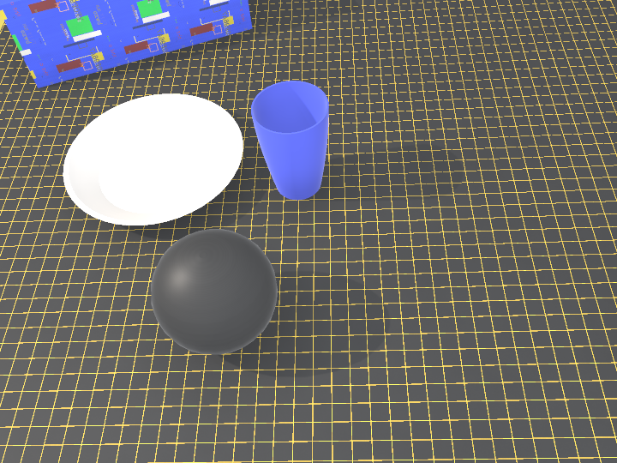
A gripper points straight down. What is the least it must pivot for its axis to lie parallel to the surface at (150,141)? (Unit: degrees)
90
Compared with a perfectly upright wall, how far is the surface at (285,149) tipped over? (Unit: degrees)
4
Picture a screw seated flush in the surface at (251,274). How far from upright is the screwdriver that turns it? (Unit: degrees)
48
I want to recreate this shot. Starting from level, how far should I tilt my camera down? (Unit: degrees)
52
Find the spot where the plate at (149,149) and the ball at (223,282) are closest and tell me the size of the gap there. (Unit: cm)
5
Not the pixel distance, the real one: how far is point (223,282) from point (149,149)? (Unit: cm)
20
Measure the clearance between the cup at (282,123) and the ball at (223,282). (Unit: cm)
6
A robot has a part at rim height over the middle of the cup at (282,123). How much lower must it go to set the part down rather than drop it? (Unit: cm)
7
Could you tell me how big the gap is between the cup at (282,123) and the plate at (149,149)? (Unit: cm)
2
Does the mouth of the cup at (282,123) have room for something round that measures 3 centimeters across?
yep
